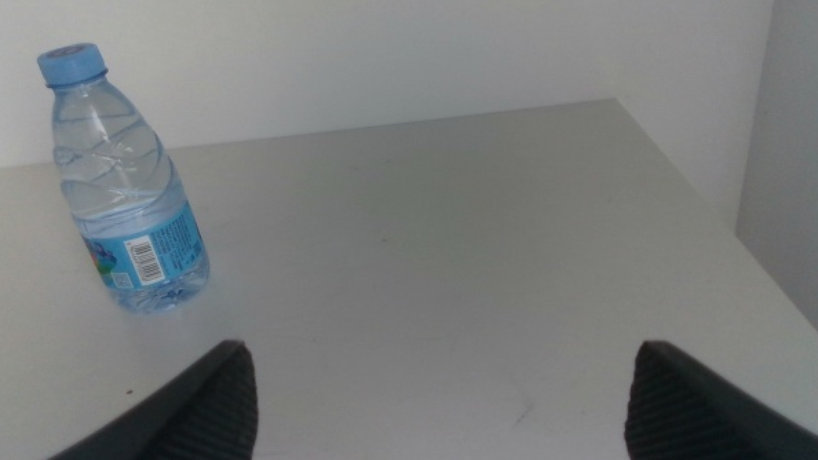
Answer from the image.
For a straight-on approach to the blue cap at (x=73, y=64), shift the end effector 187 mm left and 31 mm up.
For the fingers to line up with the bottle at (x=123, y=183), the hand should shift 173 mm left.
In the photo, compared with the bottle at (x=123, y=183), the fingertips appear lower.
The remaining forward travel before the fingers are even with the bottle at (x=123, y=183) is 241 mm.
